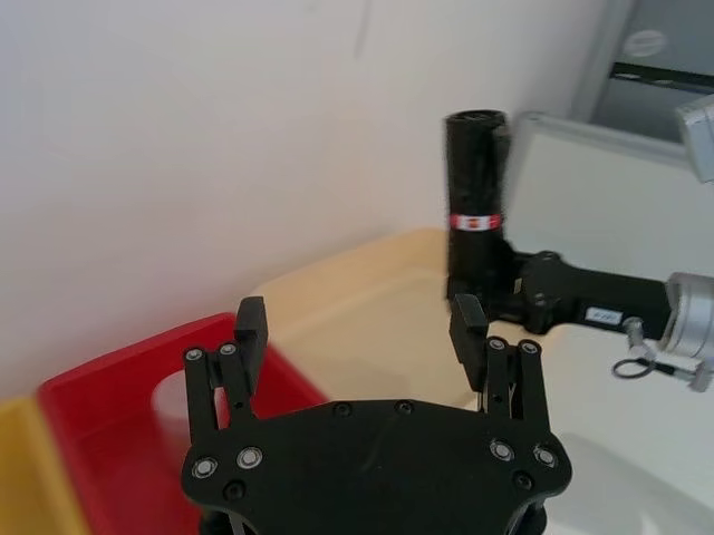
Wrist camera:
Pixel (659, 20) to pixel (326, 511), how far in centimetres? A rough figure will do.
102 centimeters.

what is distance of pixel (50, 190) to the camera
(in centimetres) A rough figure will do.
33 centimeters.

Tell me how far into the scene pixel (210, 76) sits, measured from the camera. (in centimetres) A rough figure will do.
37 centimeters.

